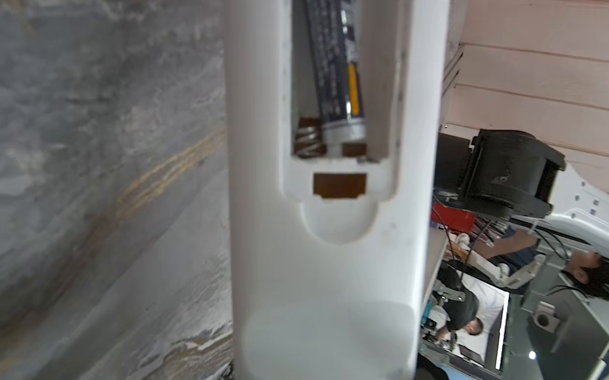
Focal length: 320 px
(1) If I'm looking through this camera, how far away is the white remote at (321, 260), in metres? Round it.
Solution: 0.07 m
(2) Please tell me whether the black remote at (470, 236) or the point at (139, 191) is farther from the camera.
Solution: I can't tell, because I don't see any black remote.
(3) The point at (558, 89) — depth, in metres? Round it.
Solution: 0.55 m
